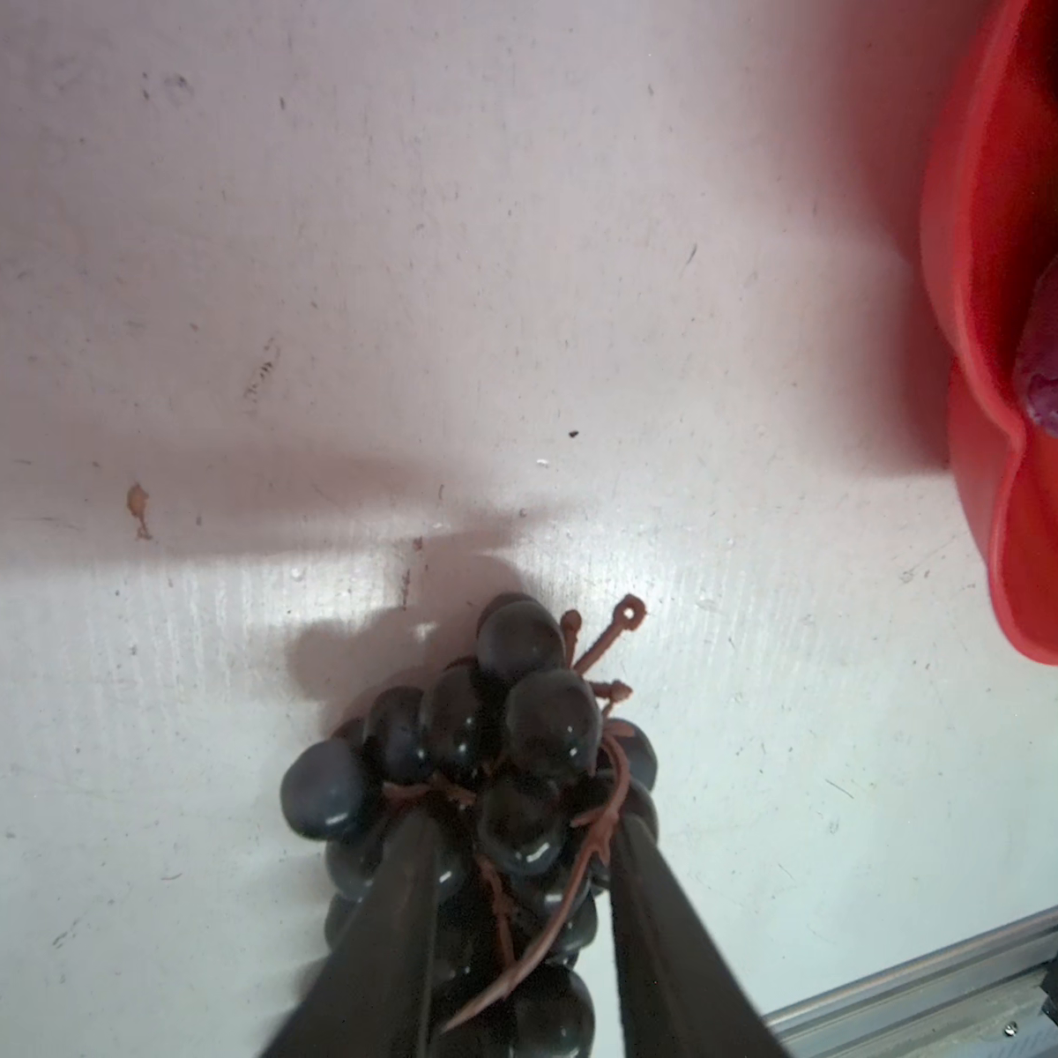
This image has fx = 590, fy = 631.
Where along the depth axis is the white table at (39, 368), counting from the camera? No need to be exact.
4 inches
How far is the dark grapes at (524, 716) to the white table? No need to be exact.
4 inches
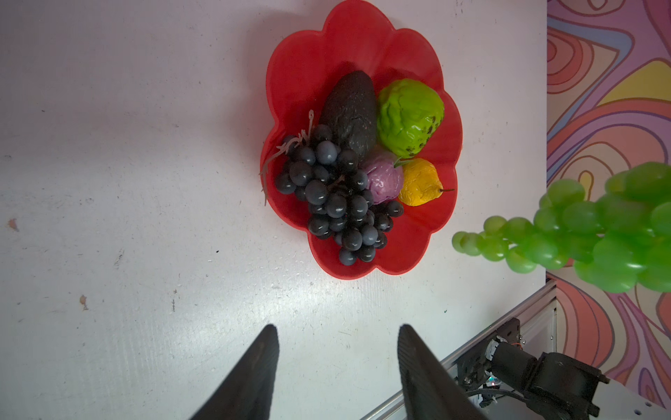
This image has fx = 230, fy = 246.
Where along the depth axis is the yellow-orange fruit at (419, 182), counting from the camera? No need to be exact.
10 inches
How far is the lime-green lumpy fruit at (410, 116) to the red scalloped fruit bowl at (348, 47)? No need to be exact.
4 inches
